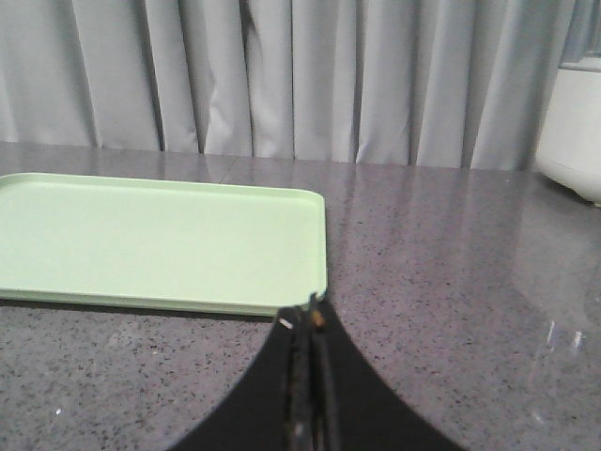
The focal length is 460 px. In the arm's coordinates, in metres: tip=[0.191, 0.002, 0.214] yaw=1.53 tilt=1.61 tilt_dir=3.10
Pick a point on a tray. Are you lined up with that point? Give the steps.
Tray: at (86, 240)
Where the gripper would land if lowered straight down: below the picture
Gap right in the picture ≈ -0.191 m
Gap up in the picture ≈ 0.278 m
Picture right, in the arm's axes = (cos(yaw), sin(yaw)) = (cos(1.53), sin(1.53)) = (0.041, 0.999)
Picture up, in the arm's axes = (-sin(yaw), cos(yaw)) = (-0.999, 0.041)
Move = gap right × picture right + gap up × picture up = -0.191 × (0.041, 0.999) + 0.278 × (-0.999, 0.041) = (-0.286, -0.179) m
Goal = tip + move = (0.191, 0.002) + (-0.286, -0.179) = (-0.095, -0.177) m
Distance to move = √((-0.286)² + (-0.179)²) = 0.337 m
Lined up (within 0.02 m)? 0.337 ≥ 0.02, so no
